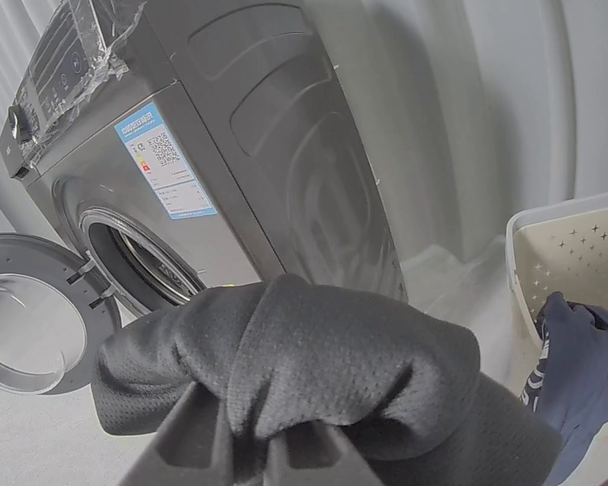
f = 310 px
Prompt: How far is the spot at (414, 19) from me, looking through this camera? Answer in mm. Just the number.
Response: 485

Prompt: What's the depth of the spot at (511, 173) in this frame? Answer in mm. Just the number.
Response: 701

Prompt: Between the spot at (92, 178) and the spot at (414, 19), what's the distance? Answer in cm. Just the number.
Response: 62.2

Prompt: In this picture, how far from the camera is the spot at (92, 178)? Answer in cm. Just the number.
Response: 31.3

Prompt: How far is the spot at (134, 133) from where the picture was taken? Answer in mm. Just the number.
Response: 228

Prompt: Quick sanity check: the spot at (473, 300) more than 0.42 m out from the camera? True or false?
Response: True

